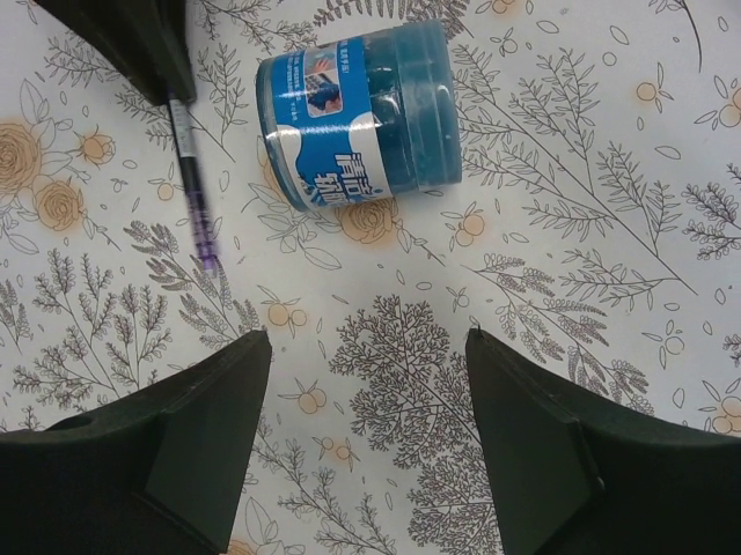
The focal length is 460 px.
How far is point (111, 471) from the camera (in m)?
0.061
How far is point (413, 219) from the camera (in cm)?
22.1
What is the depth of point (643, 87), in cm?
20.5
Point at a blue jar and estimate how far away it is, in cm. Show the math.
Pixel: (359, 116)
Edges: (264, 136), (454, 100)
Apparent span = sqrt((454 - 264)^2 + (136 - 100)^2) = 193 px
Physical span ≈ 6.9 cm
Distance from the camera = focal length * physical span / apparent span = 460 * 6.9 / 193 = 16.4 cm
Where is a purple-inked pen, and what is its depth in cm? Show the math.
Pixel: (178, 112)
Edges: (175, 99), (211, 272)
Apparent span = sqrt((211 - 175)^2 + (272 - 99)^2) = 177 px
Physical span ≈ 8.9 cm
Distance from the camera = focal length * physical span / apparent span = 460 * 8.9 / 177 = 23.1 cm
